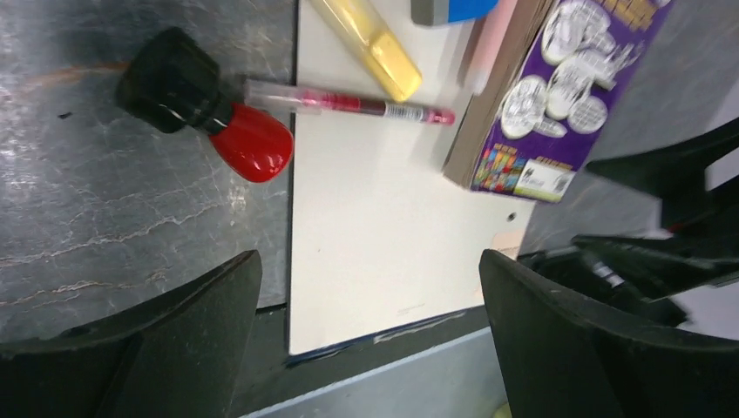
Q1. Along the horizontal axis, is the gripper to the left of the red pen at (265, 95)?
A1. no

Q2. Vertically in the image, from the yellow highlighter at (355, 21) to the red pen at (265, 95): up or down?
A2. down

Q3. Along the gripper's pointing axis, does a displacement of 20 cm leave the fingertips short of the plane level with the red pen at (265, 95)?
A3. no

